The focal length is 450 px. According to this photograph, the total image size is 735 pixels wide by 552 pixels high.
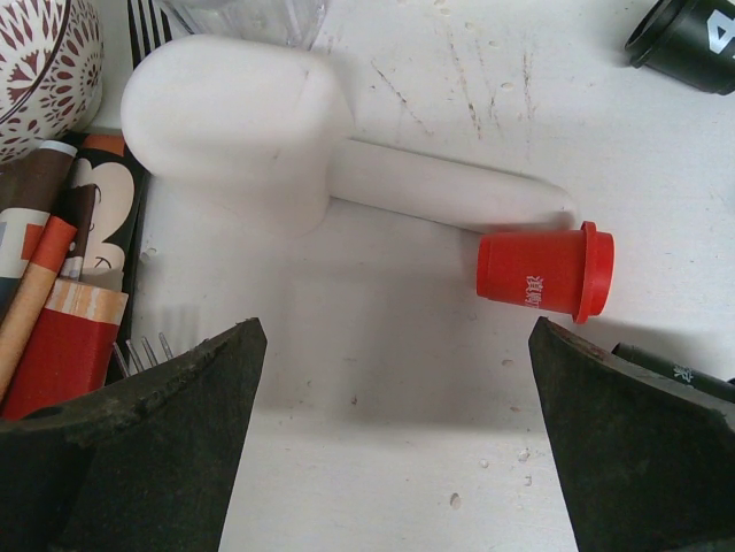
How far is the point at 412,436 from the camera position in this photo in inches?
6.65

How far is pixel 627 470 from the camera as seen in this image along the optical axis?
3.41 inches

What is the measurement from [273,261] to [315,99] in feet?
0.22

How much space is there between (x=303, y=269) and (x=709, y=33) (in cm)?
18.1

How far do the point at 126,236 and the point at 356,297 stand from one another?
0.10 m

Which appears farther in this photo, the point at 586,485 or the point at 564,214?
the point at 564,214

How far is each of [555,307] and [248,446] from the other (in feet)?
0.42

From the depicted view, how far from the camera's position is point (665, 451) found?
0.08 m

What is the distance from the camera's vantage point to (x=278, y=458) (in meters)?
0.17

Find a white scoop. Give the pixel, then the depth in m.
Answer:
(241, 121), 0.165 m

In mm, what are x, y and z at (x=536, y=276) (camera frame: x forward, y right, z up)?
(153, 57, 0)

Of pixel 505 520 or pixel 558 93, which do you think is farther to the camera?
pixel 558 93

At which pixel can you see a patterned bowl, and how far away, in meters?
(40, 56), 0.164 meters

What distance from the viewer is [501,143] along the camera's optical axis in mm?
195

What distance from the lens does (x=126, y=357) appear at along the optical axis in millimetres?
186

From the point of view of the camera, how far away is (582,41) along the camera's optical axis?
203 millimetres

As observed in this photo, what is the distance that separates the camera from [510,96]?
0.659 ft

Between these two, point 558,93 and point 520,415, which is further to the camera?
point 558,93

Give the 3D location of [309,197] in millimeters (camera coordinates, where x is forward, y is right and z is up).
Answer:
(180, -24, 32)
